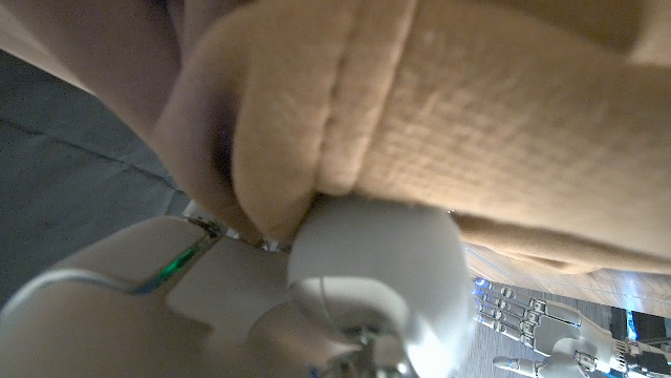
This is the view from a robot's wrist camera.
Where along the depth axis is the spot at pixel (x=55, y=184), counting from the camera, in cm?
Roughly 47.8 centimetres from the viewpoint.
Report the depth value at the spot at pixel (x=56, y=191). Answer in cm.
Depth: 47.6 centimetres.
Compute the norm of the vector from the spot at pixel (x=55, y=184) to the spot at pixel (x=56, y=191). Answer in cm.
About 1.5 centimetres.
